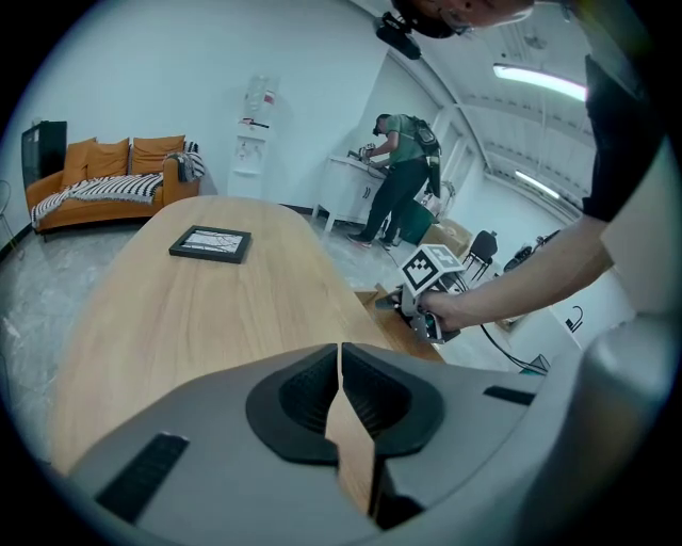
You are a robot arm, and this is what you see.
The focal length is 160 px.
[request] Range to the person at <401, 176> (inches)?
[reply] 54.5
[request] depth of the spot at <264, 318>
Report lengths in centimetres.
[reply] 22.1
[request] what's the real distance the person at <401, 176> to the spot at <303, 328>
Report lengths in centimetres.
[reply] 165.5
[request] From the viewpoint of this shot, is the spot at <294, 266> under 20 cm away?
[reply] nope
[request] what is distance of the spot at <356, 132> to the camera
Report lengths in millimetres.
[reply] 1676
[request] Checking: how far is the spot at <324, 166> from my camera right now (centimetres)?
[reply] 172.2
